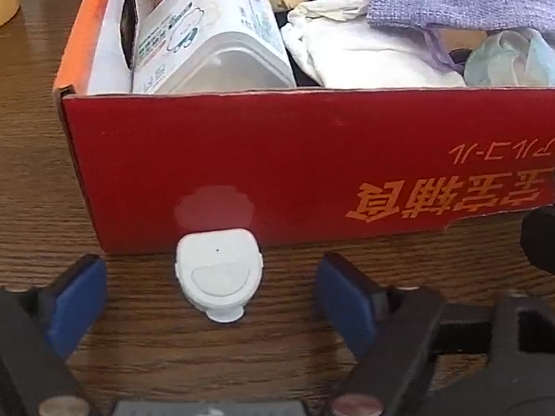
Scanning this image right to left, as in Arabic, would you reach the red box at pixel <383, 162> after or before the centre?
before

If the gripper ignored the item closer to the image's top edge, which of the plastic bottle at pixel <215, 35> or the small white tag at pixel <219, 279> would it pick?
the small white tag

